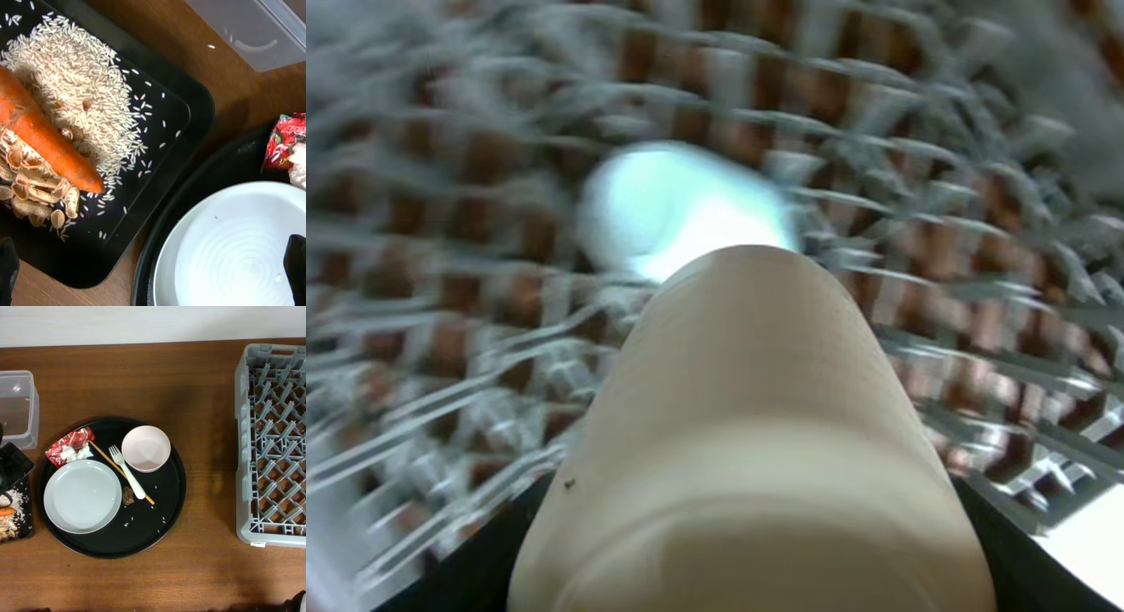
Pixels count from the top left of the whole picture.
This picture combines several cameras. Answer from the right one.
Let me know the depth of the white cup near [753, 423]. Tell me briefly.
About 65 millimetres from the camera.

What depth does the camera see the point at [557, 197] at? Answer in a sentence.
The camera is 329 millimetres from the point at [557, 197].

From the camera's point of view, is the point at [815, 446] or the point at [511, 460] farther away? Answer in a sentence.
I'd go with the point at [511, 460].

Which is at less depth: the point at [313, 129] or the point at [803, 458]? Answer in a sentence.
The nearer one is the point at [803, 458].

